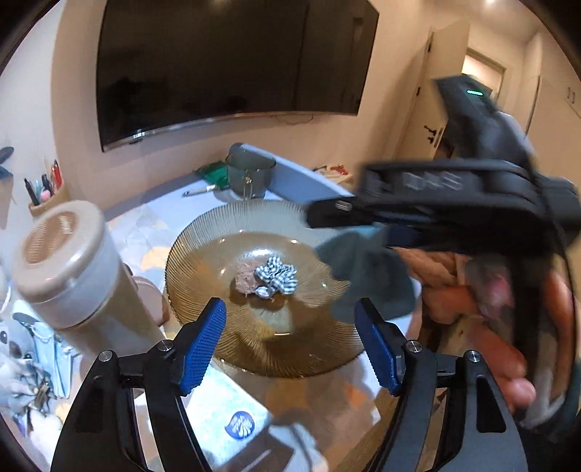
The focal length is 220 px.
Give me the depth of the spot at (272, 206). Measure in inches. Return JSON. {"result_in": 14.6}
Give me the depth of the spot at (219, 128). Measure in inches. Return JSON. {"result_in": 20.3}
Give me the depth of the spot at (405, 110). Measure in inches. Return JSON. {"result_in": 67.7}
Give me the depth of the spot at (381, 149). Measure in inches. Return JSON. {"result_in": 75.6}
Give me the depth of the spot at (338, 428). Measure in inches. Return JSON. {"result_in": 6.8}
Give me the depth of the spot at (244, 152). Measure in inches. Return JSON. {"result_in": 20.4}
